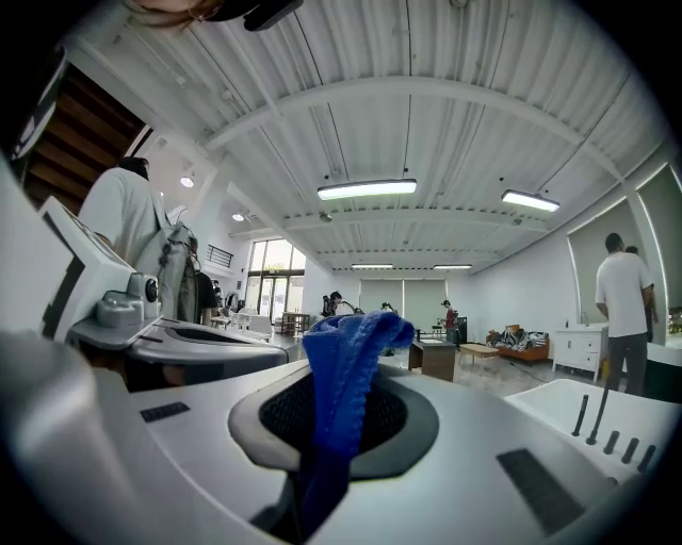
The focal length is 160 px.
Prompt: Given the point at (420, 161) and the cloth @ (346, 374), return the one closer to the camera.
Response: cloth @ (346, 374)

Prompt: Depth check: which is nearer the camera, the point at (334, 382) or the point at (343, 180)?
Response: point at (334, 382)

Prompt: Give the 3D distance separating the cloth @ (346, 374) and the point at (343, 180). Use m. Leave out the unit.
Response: 2.48

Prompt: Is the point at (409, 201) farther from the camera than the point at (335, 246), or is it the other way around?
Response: point at (335, 246)

